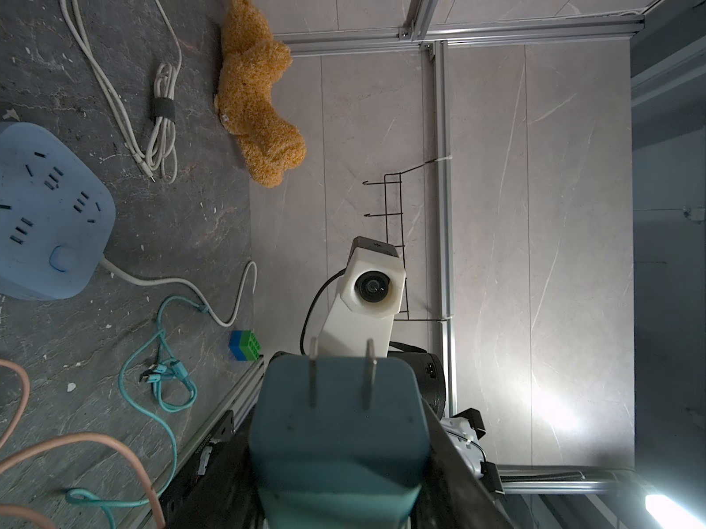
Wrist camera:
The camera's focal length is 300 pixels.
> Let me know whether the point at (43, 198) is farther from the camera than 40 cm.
nope
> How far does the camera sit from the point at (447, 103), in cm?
It's 70 cm away.
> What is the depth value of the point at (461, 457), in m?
Roughly 0.08 m.
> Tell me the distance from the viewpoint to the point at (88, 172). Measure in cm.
Roughly 22 cm.
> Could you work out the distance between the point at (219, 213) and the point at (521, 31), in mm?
Around 781 mm.
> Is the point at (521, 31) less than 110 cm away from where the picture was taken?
yep
